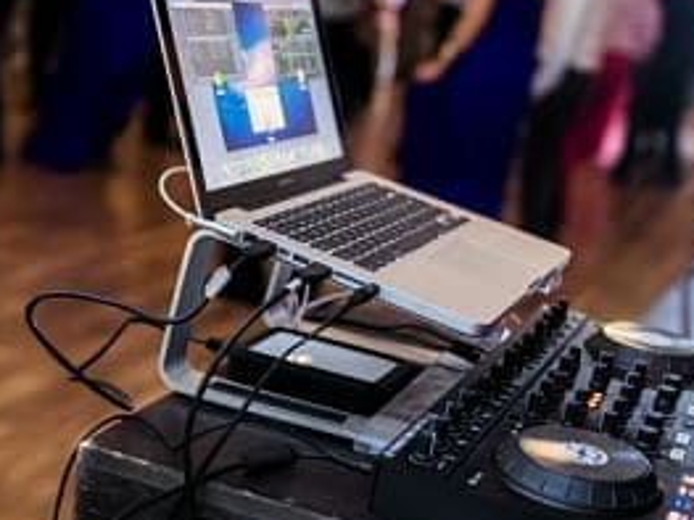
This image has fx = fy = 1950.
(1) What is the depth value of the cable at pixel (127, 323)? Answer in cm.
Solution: 163.4 centimeters
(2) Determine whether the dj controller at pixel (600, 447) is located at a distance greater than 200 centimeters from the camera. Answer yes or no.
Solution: no
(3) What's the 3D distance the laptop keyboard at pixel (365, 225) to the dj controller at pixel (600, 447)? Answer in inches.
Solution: 14.3 inches
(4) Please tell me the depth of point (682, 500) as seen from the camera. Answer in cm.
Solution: 145.5 centimeters
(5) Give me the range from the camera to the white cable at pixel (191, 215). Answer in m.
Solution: 1.594 meters
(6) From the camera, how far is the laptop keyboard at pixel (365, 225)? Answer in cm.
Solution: 172.9 centimeters
